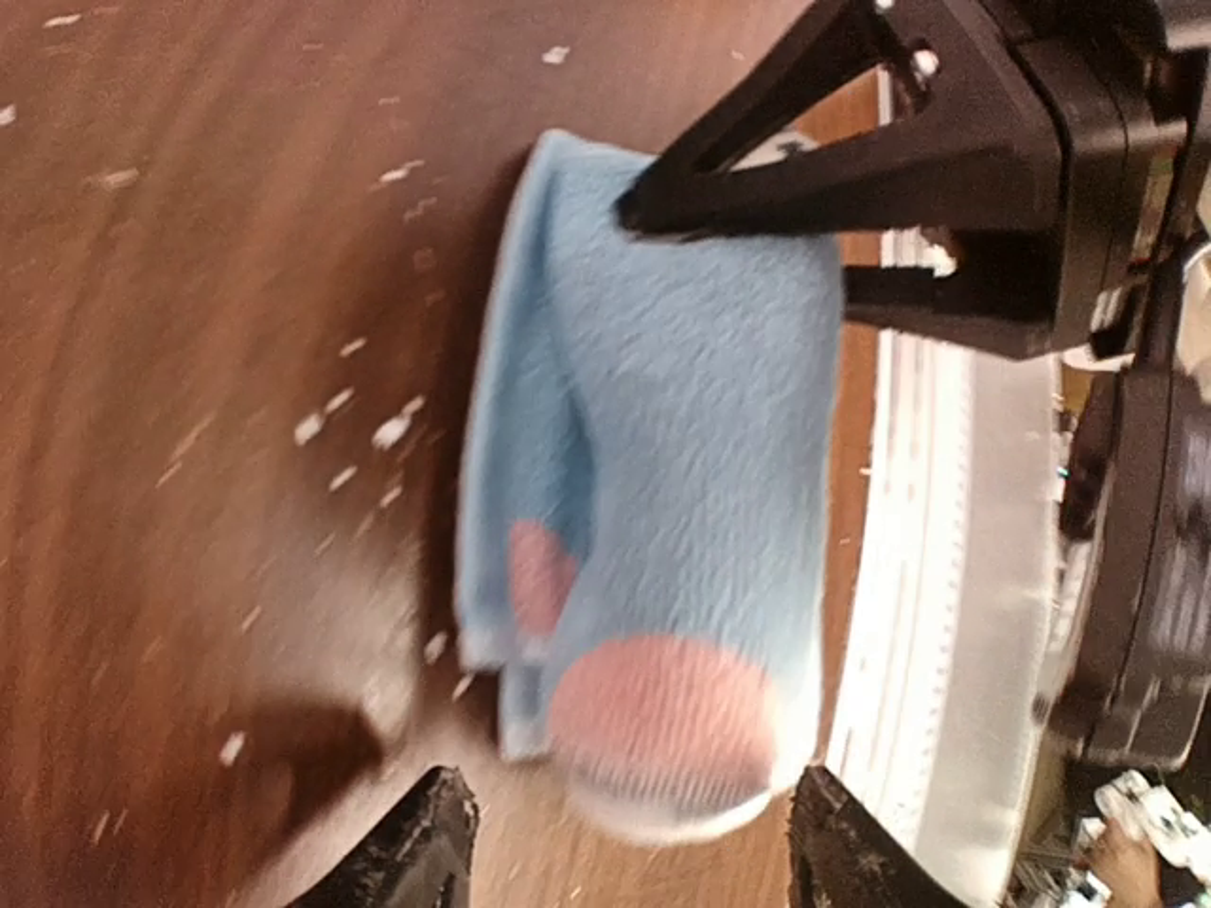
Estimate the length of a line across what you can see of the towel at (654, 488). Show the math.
Actual size ≈ 6.6 cm
Edges: (462, 478), (825, 498)
Size in pixels = √((825 - 462)² + (498 - 478)²) = 364 px
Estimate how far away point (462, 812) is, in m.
0.09
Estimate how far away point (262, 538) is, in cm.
9.2
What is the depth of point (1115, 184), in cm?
6.8
